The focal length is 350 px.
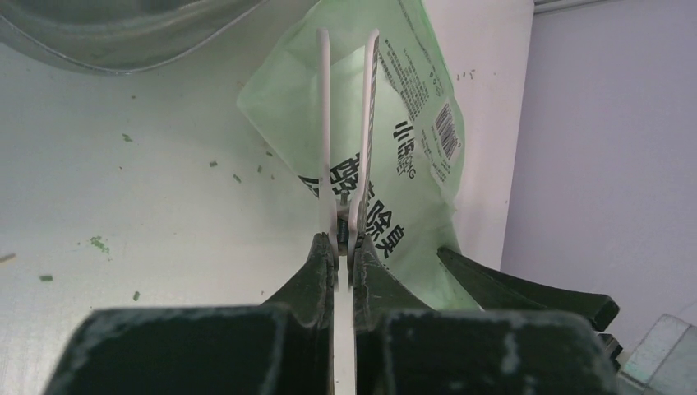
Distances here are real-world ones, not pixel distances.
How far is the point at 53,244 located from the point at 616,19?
0.925 m

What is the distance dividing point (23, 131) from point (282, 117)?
10.0 cm

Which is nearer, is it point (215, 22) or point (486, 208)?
point (215, 22)

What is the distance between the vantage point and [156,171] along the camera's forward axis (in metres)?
0.176

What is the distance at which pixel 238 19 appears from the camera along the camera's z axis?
0.195m

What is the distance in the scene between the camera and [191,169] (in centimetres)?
19.0

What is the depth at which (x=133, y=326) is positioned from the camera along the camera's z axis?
0.033 m

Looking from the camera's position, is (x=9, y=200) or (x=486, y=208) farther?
(x=486, y=208)

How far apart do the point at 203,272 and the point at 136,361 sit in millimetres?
184

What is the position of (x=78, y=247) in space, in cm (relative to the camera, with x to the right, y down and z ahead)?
(-11.9, 2.1, 15.3)

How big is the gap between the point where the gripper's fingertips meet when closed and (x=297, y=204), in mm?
112

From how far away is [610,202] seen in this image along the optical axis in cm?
66.9

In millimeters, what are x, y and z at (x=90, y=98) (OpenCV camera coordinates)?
(-112, -44, 151)

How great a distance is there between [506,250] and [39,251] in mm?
794

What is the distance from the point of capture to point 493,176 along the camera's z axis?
2.058ft

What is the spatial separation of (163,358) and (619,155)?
0.833 metres

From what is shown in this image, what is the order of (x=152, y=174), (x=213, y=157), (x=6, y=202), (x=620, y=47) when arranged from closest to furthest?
(x=6, y=202) → (x=152, y=174) → (x=213, y=157) → (x=620, y=47)

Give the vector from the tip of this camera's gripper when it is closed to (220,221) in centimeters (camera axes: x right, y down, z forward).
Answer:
(-7.4, -0.4, 5.7)

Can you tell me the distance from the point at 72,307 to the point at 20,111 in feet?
0.274

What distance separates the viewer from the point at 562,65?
2.425 ft

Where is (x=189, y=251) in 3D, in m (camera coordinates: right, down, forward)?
(-0.088, 0.029, 0.193)

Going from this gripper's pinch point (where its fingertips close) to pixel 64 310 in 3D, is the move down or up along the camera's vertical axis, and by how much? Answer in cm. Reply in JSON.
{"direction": "down", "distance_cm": 3.0}

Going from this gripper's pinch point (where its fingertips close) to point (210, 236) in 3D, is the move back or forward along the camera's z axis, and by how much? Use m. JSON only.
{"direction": "forward", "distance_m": 0.053}

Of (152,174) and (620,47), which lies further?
(620,47)

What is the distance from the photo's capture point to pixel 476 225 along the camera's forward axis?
0.576m

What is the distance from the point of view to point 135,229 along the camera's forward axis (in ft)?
0.560

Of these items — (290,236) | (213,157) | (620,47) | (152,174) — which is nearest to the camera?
(152,174)
